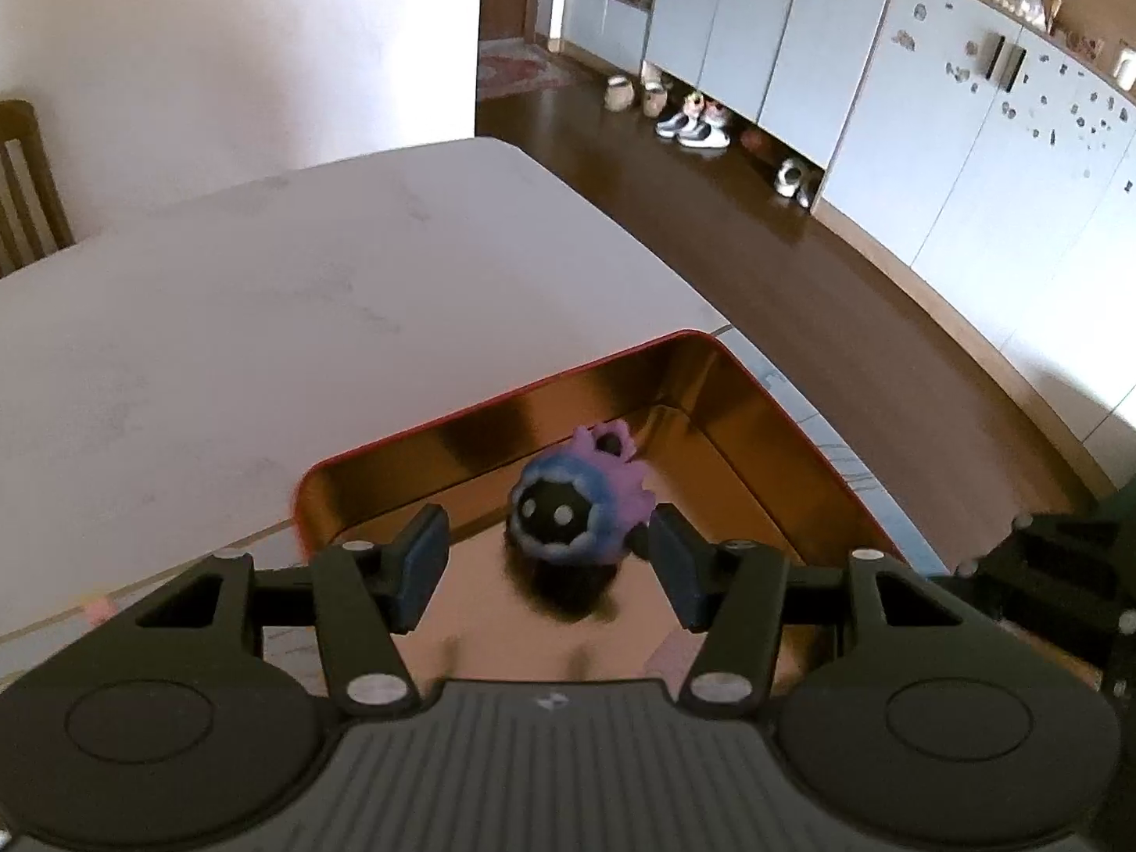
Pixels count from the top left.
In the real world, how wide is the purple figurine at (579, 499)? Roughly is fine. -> about 5 cm
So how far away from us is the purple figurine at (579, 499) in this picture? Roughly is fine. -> about 20 cm
